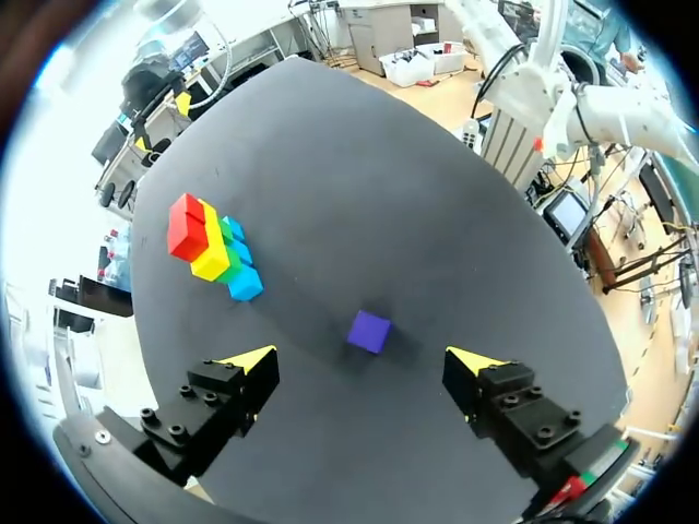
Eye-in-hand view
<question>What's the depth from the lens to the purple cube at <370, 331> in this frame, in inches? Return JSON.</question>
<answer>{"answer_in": 7.7}</answer>
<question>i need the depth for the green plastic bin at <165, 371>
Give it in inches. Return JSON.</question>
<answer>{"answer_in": null}</answer>
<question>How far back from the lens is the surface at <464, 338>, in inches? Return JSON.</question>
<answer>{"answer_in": 8.1}</answer>
